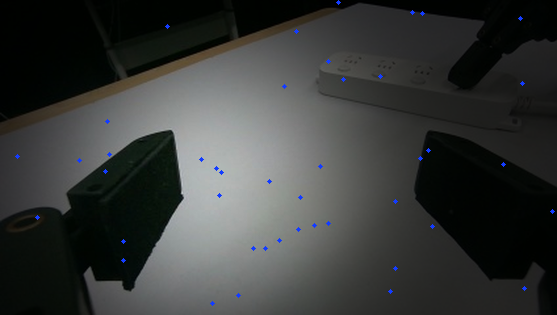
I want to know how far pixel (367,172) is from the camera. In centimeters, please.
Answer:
25.7 cm
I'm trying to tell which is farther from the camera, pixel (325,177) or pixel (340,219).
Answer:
pixel (325,177)
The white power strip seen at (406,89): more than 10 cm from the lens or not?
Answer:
yes
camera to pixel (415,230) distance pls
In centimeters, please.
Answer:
20.7 cm
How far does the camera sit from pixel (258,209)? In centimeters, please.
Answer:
23.8 cm
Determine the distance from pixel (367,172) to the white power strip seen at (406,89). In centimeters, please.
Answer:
11.5 cm
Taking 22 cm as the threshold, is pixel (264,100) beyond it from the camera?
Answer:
yes
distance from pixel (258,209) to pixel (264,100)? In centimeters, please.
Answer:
18.2 cm
